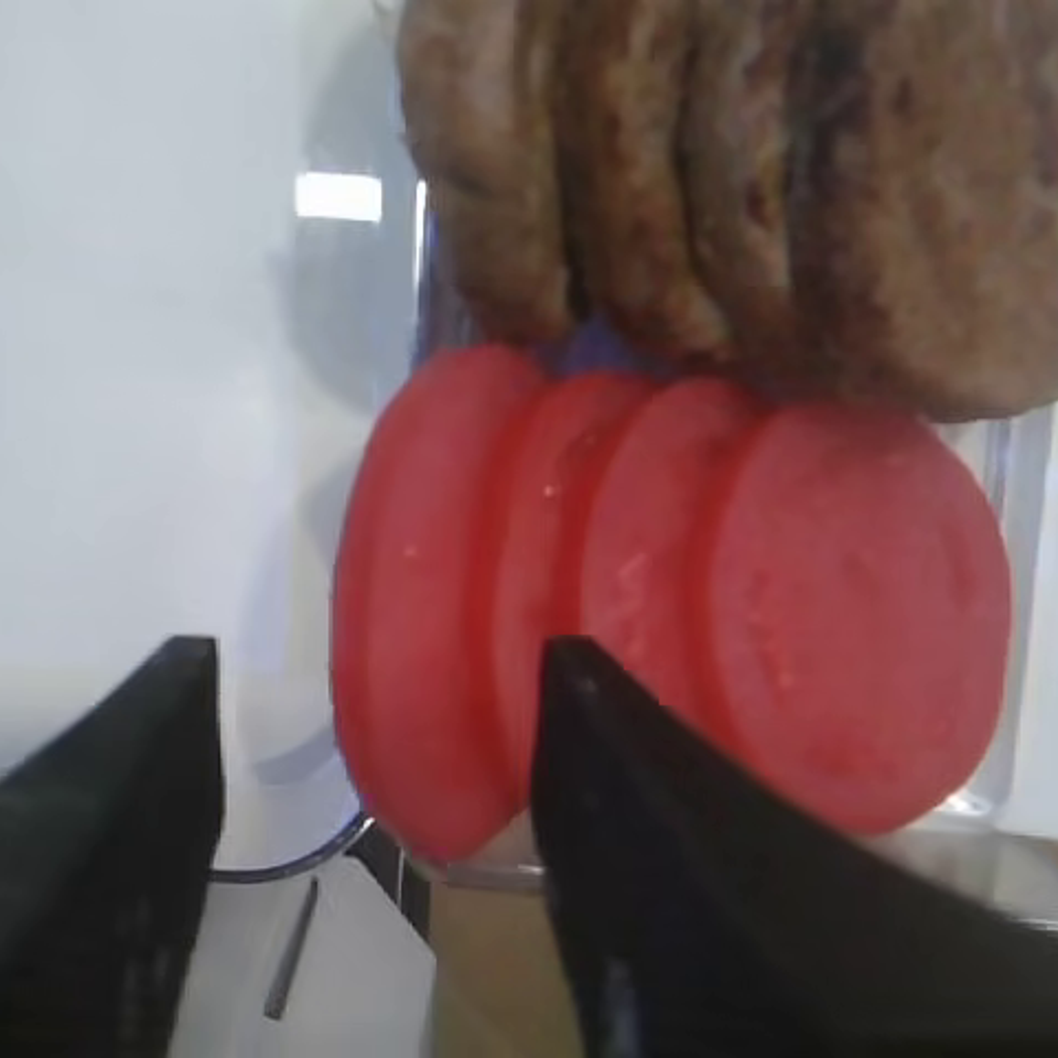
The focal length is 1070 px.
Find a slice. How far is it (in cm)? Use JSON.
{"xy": [417, 739], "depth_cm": 15.9}
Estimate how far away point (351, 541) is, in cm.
15.0
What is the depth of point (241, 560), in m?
0.226
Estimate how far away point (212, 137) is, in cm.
22.6
